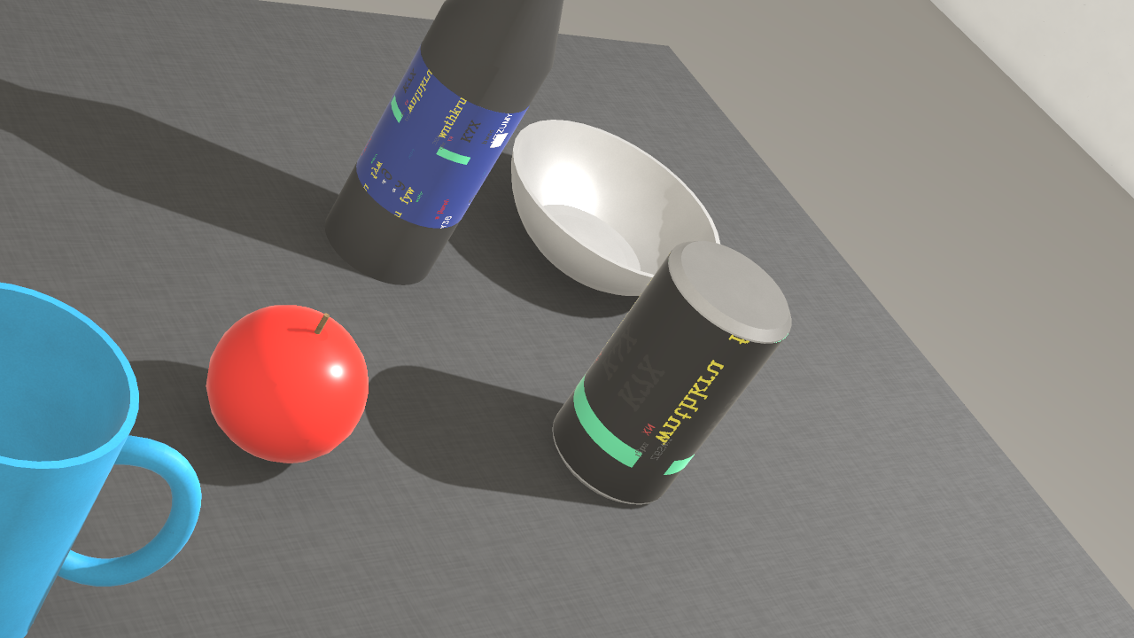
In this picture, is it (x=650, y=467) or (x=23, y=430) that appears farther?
(x=650, y=467)

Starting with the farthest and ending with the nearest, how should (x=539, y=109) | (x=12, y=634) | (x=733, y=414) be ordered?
(x=539, y=109) → (x=733, y=414) → (x=12, y=634)

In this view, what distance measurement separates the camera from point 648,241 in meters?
1.02

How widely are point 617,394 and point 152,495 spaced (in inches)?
8.82

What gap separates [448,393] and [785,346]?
268 mm

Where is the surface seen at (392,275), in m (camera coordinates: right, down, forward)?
(-0.089, -0.022, 0.879)

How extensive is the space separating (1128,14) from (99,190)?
356.4 centimetres

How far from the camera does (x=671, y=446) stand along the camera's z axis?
818 millimetres

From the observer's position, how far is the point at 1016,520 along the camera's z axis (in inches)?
40.02

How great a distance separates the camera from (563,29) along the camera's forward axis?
10.448 feet

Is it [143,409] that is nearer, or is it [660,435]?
[143,409]

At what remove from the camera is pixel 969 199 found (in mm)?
3537

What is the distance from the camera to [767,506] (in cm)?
90.3

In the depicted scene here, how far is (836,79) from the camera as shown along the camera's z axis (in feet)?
12.00

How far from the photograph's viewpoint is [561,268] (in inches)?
37.54

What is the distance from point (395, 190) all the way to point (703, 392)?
0.601ft

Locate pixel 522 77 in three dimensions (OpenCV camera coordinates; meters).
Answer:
(-0.021, -0.113, 0.813)

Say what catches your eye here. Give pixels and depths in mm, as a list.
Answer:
- can (671, 371): 793 mm
- mug (63, 418): 613 mm
